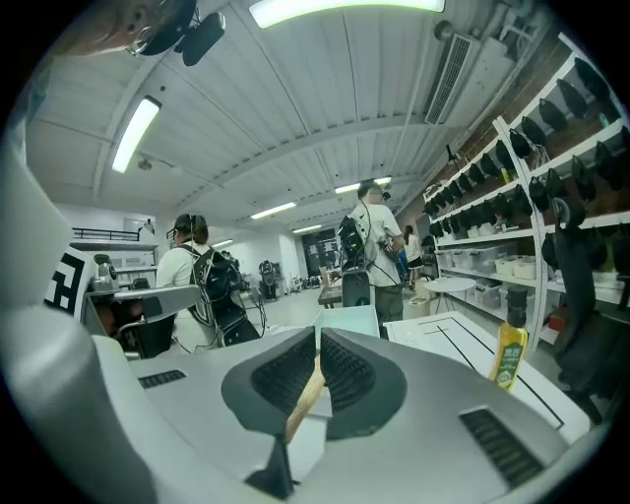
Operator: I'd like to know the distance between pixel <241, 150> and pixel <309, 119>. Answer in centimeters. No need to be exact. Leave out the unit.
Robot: 121
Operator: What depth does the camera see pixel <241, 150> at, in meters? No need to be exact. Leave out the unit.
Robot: 2.03
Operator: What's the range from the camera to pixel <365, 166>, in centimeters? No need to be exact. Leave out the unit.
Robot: 320
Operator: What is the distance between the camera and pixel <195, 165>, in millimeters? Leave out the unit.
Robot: 1985
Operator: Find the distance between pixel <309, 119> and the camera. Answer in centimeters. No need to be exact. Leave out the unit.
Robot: 172
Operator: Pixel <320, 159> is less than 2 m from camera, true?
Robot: No.
